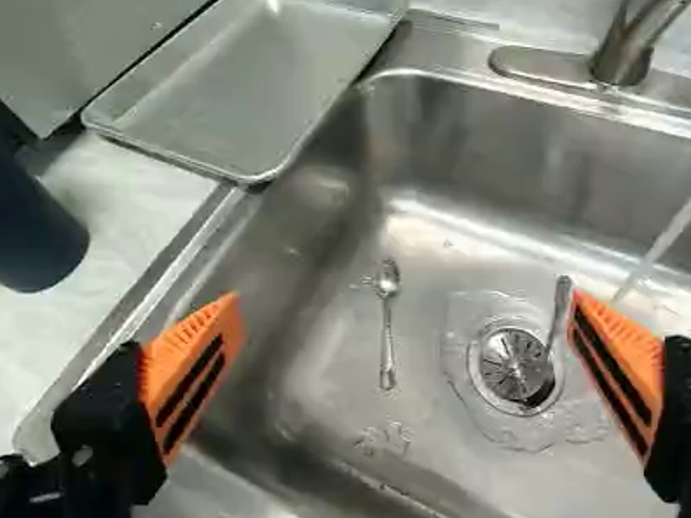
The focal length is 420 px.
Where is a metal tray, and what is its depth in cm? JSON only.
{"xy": [229, 98], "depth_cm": 46.0}
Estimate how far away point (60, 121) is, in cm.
39.9
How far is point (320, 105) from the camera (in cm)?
44.5
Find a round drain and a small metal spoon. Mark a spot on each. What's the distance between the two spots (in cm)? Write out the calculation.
Round drain: at (515, 377), depth ≈ 49.6 cm
Small metal spoon: at (388, 285), depth ≈ 55.1 cm
Difference across the image ≈ 18.2 cm
Depth difference = 55.1 - 49.6 = 5.5 cm
Distance = √(difference across the image² + depth difference²) = √(18.2² + 5.5²) = 19.0 cm
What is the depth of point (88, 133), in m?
0.437
